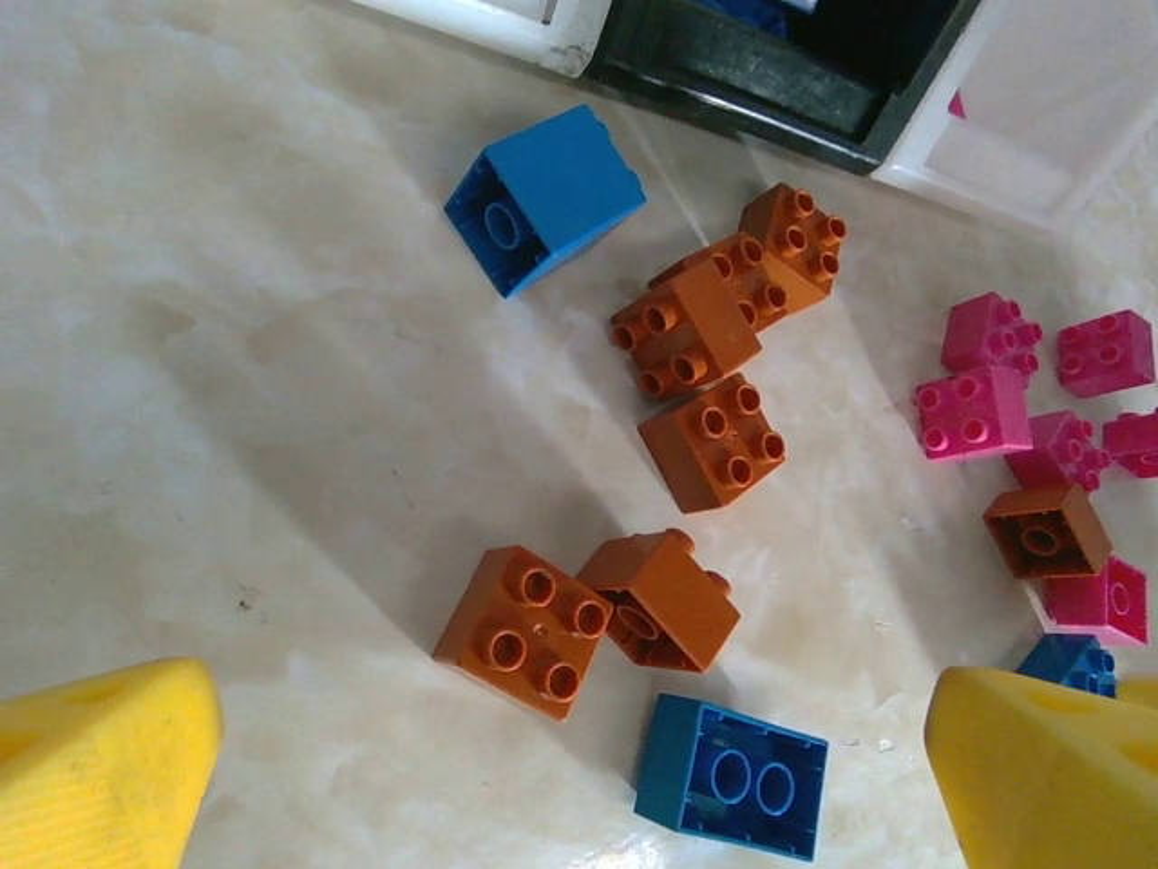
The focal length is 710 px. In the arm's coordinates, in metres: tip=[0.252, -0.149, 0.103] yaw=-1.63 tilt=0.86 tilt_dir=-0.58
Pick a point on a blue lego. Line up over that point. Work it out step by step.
Blue lego: at (730, 777)
Where the gripper would land: (381, 669)
Offset right in the image: about 0.090 m
Offset up in the image: about -0.029 m
Image right, in the arm's axes = (cos(yaw), sin(yaw)) = (cos(-1.63), sin(-1.63)) = (-0.059, -0.998)
Image up, in the arm's axes = (-sin(yaw), cos(yaw)) = (0.998, -0.059)
Move = offset right * image right + offset up * image up = 0.090 * (-0.059, -0.998) + (-0.029) * (0.998, -0.059) = (-0.034, -0.088) m
Goal = tip + move = (0.252, -0.149) + (-0.034, -0.088) = (0.218, -0.237) m
Length of the move = sqrt((-0.034)^2 + (-0.088)^2) = 0.094 m
Lined up already (within 0.02 m)? 0.094 >= 0.02, so no
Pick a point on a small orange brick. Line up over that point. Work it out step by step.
Small orange brick: at (673, 620)
Where the gripper would land: (381, 669)
Offset right in the image: about 0.062 m
Offset up in the image: about 0.012 m
Image right, in the arm's axes = (cos(yaw), sin(yaw)) = (cos(-1.63), sin(-1.63)) = (-0.059, -0.998)
Image up, in the arm's axes = (-sin(yaw), cos(yaw)) = (0.998, -0.059)
Move = offset right * image right + offset up * image up = 0.062 * (-0.059, -0.998) + 0.012 * (0.998, -0.059) = (0.008, -0.063) m
Goal = tip + move = (0.252, -0.149) + (0.008, -0.063) = (0.260, -0.212) m
Length of the move = sqrt(0.008^2 + (-0.063)^2) = 0.064 m
Lined up already (within 0.02 m)? 0.064 >= 0.02, so no
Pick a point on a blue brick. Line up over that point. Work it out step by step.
Blue brick: at (1068, 659)
Where the gripper would land: (381, 669)
Offset right in the image: about 0.264 m
Offset up in the image: about -0.001 m
Image right, in the arm's axes = (cos(yaw), sin(yaw)) = (cos(-1.63), sin(-1.63)) = (-0.059, -0.998)
Image up, in the arm's axes = (-sin(yaw), cos(yaw)) = (0.998, -0.059)
Move = offset right * image right + offset up * image up = 0.264 * (-0.059, -0.998) + (-0.001) * (0.998, -0.059) = (-0.017, -0.263) m
Goal = tip + move = (0.252, -0.149) + (-0.017, -0.263) = (0.235, -0.412) m
Length of the move = sqrt((-0.017)^2 + (-0.263)^2) = 0.264 m
Lined up already (within 0.02 m)? 0.264 >= 0.02, so no
